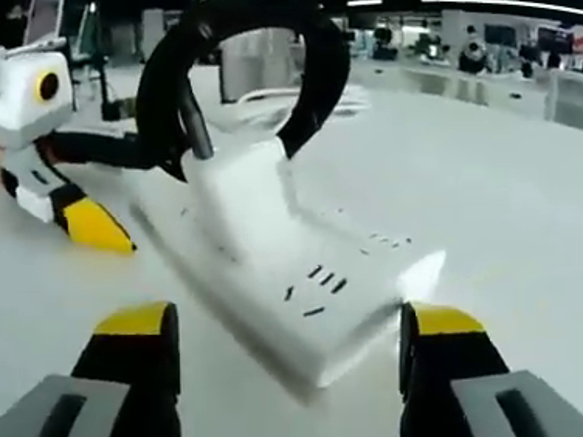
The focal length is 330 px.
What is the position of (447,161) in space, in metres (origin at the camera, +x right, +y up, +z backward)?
(0.179, 0.060, -0.343)

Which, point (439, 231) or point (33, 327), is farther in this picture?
point (439, 231)

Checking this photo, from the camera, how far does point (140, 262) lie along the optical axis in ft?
0.601

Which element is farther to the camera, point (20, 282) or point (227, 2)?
point (20, 282)

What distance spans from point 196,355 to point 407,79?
2.715 metres

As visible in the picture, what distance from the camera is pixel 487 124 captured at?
0.541 meters

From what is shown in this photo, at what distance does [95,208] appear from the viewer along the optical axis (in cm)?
18.0

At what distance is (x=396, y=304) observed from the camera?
0.125 meters

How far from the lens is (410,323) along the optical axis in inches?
3.77

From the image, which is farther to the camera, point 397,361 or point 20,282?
point 20,282

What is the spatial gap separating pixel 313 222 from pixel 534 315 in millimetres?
131

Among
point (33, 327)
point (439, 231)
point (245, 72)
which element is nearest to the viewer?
point (33, 327)

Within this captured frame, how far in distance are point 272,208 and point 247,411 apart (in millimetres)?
82

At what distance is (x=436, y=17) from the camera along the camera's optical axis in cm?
412.8

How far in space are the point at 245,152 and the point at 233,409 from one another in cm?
9.9

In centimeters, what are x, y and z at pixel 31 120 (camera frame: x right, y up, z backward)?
(-19.4, 6.4, -18.0)

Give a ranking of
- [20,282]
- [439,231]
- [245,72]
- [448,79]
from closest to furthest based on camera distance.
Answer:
[20,282] → [439,231] → [448,79] → [245,72]

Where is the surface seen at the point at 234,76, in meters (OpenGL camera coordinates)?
(-0.778, 1.912, -4.121)

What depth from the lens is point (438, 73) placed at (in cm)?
236.0

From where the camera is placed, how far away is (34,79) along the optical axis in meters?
0.168

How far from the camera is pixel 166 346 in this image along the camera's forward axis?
0.085m

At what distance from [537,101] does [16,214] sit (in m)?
2.334

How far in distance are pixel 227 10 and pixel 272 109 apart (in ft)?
1.158
